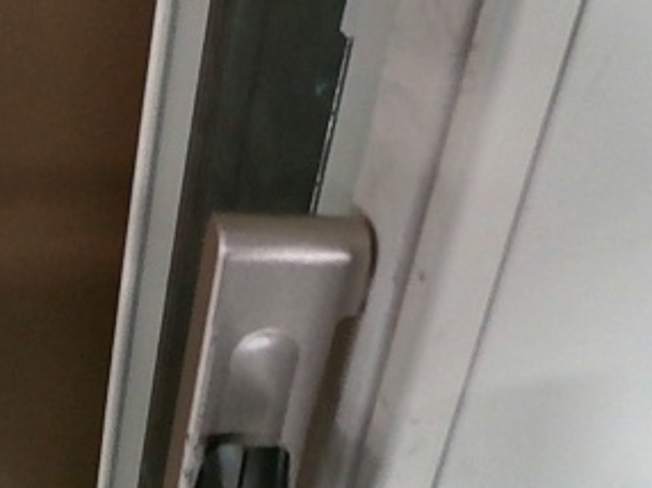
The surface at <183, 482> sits 15.9 centimetres from the camera.
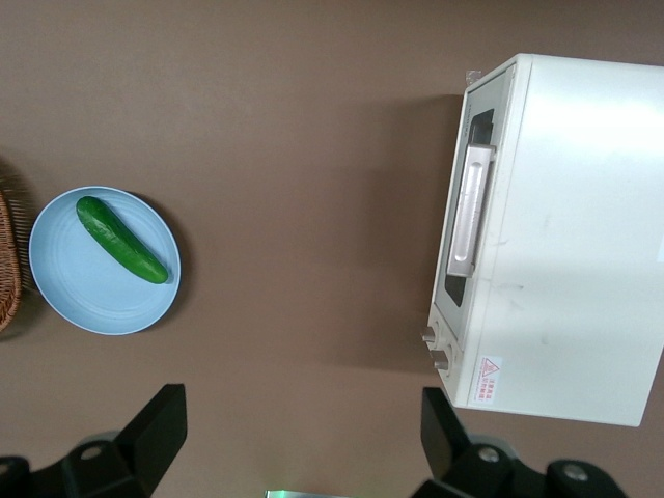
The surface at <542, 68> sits 35.4 centimetres from the camera.
